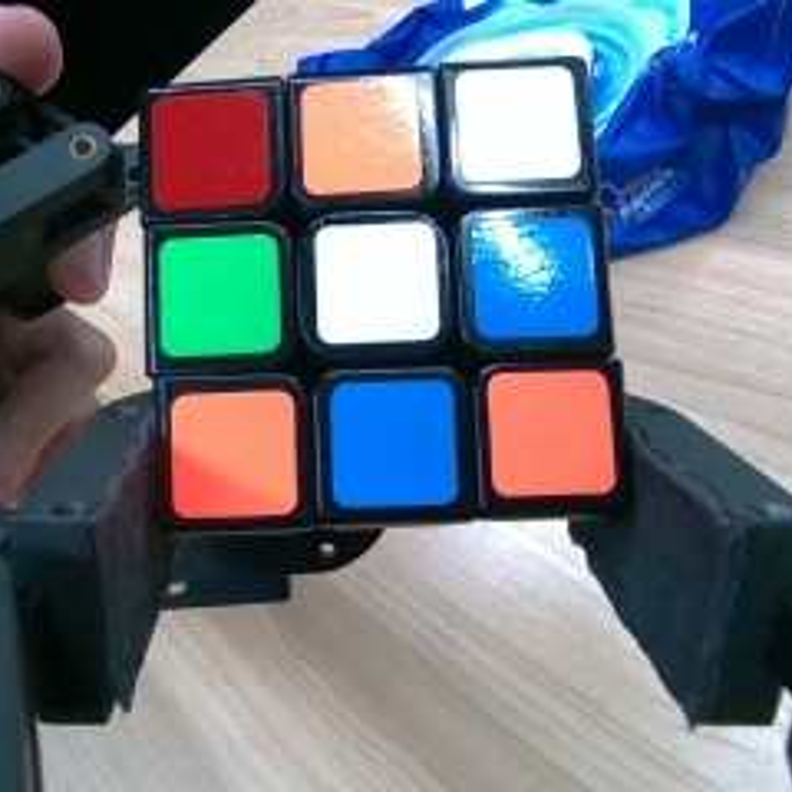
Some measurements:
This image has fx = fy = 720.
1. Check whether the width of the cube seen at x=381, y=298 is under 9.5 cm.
yes
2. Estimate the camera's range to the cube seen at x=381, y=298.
~8.4 cm
